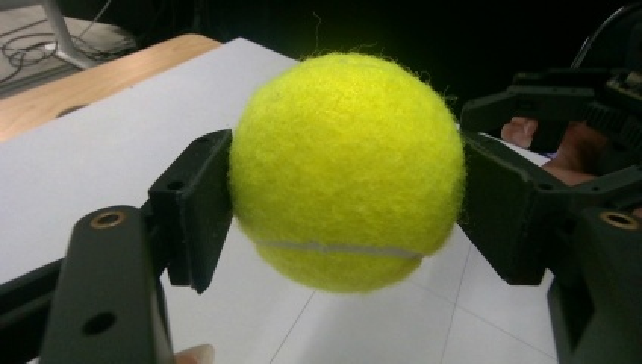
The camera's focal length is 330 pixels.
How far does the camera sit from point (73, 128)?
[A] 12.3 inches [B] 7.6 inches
A
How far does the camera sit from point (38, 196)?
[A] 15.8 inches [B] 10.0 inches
B
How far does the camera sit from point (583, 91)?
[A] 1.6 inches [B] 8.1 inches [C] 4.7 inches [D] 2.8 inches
B
